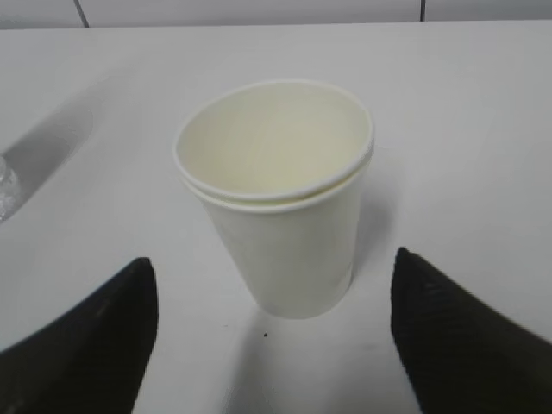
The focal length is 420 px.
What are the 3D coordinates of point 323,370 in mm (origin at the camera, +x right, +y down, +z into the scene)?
(18, 73, 175)

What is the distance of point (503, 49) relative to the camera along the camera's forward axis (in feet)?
1.133

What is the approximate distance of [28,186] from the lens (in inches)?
11.97

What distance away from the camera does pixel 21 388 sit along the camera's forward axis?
0.208 ft

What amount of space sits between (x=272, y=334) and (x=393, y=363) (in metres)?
0.053

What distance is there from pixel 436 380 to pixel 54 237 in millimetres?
241

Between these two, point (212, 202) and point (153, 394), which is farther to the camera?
point (153, 394)

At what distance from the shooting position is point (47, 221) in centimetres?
27.3

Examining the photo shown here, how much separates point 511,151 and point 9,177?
31.9 centimetres

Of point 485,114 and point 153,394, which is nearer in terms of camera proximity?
point 153,394

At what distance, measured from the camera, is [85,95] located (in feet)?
1.315

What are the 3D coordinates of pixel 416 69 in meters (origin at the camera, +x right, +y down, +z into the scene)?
(0.112, -0.098, 0.343)

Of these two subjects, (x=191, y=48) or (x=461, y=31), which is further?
(x=191, y=48)

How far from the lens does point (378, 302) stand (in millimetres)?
194

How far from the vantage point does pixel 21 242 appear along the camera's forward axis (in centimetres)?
26.2

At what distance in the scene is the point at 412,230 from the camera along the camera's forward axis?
0.222 metres

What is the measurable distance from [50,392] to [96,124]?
1.069 feet
